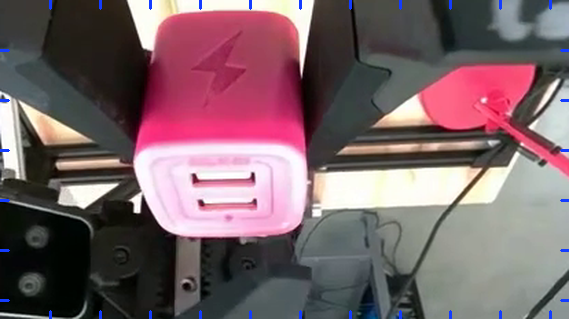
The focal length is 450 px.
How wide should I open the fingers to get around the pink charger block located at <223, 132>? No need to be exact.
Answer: around 3 cm
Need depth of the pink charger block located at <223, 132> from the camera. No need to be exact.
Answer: around 8 cm
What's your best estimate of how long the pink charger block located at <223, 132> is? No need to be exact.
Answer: around 5 cm
